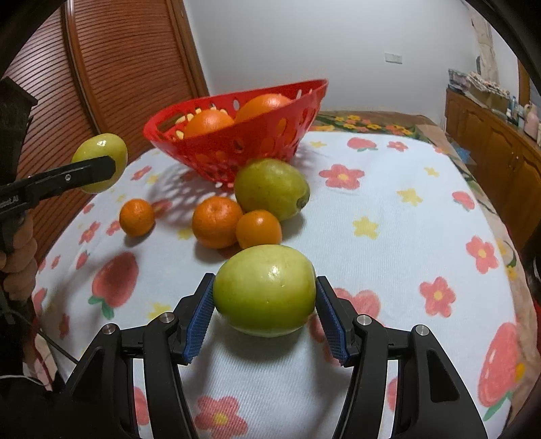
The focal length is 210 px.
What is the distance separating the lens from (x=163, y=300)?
15.2 cm

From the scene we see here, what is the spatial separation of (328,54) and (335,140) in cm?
180.4

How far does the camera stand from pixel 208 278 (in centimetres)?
10.8

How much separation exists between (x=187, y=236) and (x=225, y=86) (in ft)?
7.394

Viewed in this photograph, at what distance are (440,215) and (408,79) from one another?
2048 mm

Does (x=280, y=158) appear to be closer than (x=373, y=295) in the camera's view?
No

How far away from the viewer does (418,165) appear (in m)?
0.218

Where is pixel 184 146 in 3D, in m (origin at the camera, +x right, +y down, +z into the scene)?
(-0.072, -0.070, 0.168)

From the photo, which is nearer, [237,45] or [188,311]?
[188,311]

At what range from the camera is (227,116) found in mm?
252

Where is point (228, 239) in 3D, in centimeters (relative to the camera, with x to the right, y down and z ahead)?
(-2.9, 1.3, 16.3)

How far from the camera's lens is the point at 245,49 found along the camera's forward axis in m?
1.499

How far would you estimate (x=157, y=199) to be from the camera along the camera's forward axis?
0.889 ft

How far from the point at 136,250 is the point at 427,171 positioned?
1.223 ft

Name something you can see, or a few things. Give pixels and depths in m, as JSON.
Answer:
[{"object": "larger green pear-like fruit", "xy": [271, 189], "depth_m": 0.157}, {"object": "red perforated basket", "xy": [237, 149], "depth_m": 0.178}]

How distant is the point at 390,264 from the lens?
0.138m

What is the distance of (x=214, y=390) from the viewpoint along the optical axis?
0.098 metres

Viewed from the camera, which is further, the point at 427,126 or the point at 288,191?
the point at 427,126
